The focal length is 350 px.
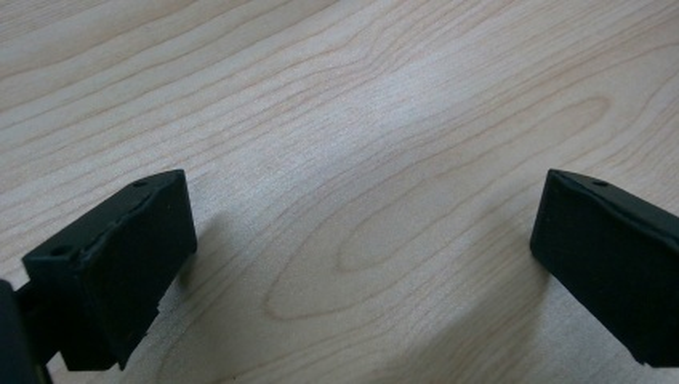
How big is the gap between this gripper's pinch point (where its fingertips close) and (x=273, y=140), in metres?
0.037

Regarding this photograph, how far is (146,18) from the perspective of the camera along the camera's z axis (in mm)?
133

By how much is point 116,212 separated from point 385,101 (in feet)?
0.287

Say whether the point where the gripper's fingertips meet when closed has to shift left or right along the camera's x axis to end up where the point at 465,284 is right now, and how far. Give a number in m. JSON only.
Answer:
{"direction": "right", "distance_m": 0.026}

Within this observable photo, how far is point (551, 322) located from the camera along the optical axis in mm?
94

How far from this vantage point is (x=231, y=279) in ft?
0.320

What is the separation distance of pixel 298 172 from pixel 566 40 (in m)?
0.115

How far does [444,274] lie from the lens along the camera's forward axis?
9.9 centimetres

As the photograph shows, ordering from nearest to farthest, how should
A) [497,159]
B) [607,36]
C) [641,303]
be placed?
[641,303] → [497,159] → [607,36]

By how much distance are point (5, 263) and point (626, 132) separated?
0.198 metres

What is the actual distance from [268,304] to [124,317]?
39 mm

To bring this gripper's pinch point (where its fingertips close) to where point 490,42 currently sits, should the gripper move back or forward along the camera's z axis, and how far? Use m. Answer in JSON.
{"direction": "forward", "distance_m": 0.020}

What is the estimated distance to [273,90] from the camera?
122 millimetres

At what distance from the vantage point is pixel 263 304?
0.312 feet

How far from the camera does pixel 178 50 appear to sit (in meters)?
0.128

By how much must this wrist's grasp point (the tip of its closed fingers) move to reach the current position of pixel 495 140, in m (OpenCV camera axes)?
(0.042, -0.019, 0.004)

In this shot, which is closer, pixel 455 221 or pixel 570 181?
pixel 570 181

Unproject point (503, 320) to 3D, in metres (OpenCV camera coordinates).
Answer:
(0.045, 0.035, 0.094)

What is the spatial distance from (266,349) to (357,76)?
0.306 ft

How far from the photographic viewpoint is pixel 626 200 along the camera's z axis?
0.068 metres

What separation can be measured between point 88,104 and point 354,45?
0.096 metres

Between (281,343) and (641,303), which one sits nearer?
(641,303)

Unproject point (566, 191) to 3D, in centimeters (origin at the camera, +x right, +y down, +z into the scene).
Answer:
(5.0, 0.0, 7.6)

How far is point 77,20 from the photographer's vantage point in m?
0.132

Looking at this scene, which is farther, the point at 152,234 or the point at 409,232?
the point at 409,232

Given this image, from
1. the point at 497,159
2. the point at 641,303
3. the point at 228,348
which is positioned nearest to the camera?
the point at 641,303

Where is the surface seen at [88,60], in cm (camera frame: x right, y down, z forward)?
(-9.1, -4.8, 12.5)
